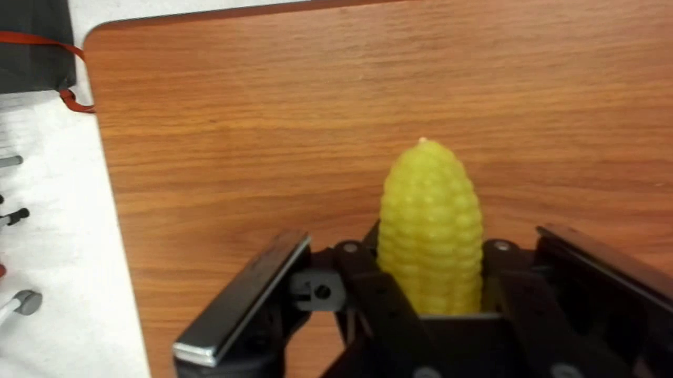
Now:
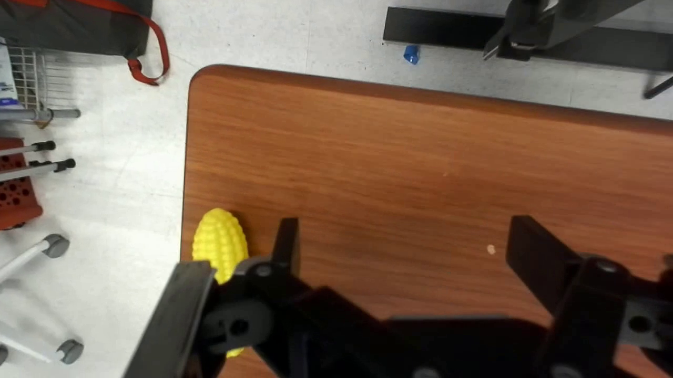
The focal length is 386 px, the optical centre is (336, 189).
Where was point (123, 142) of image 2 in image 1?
[75, 179]
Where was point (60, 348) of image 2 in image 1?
out of view
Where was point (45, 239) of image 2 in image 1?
[15, 298]
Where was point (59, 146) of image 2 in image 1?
[7, 198]
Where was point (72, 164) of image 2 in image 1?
[26, 213]
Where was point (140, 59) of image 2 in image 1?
[72, 89]
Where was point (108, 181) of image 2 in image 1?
[68, 222]
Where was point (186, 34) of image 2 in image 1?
hidden
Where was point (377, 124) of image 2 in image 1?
[281, 41]
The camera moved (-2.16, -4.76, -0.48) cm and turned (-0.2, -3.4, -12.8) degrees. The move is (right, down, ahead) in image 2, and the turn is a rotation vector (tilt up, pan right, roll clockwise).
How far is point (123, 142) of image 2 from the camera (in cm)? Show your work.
Same point in image 1: (75, 179)
Lens distortion: small
Corrected for the turn = (75, 179) rotated by (0.2, 3.4, 12.8) degrees = (115, 125)
Parallax in y = 125 - 142 = -17 px
Pixels from centre = 125 - 189 = -64 px
Depth = (focal length · move down - pixels from centre · move ahead) / parallax = (386 · (-4.76) - (-64) · (-0.48)) / (-17) = (-1837.36 - 30.72) / (-17) = -1868.08 / (-17) = 109.9 cm
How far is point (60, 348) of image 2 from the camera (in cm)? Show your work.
Same point in image 1: out of view, so can't triangulate
Estimated depth ≈ 128.9 cm
